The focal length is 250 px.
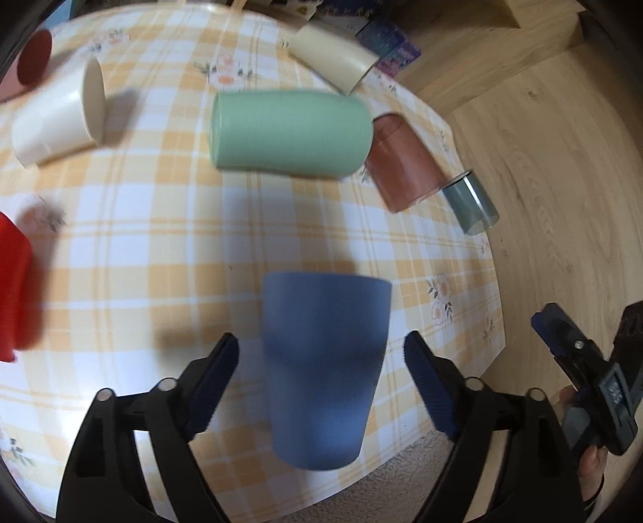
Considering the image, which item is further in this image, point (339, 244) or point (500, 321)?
point (500, 321)

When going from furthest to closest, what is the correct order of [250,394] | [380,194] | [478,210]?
1. [478,210]
2. [380,194]
3. [250,394]

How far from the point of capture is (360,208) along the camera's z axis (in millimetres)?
225

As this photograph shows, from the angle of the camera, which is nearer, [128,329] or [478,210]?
[128,329]

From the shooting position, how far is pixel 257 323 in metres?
0.15

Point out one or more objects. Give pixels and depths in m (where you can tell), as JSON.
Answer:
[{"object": "brown see-through cup", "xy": [402, 165]}, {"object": "red cup", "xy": [14, 290]}, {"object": "checked tablecloth", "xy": [161, 250], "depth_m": 0.124}, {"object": "cream cup", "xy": [60, 121]}, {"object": "grey-blue clear cup", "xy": [470, 201]}, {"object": "green cup", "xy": [289, 133], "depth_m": 0.134}]

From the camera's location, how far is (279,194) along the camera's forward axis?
0.585ft

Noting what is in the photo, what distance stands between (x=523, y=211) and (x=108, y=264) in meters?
0.61

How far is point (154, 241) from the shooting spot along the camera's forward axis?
122mm

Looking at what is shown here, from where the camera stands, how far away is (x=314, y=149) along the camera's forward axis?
0.488ft

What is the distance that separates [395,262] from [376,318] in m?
0.14

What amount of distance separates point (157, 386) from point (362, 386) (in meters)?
0.09

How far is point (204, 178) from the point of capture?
148mm

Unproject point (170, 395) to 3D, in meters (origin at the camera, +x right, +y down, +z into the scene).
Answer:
(-0.049, 0.042, 0.063)

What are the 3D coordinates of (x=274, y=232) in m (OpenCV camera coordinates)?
(-0.032, -0.024, 0.169)

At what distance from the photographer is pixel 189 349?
121 mm

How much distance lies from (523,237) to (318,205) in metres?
0.45

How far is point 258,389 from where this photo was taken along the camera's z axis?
0.14m
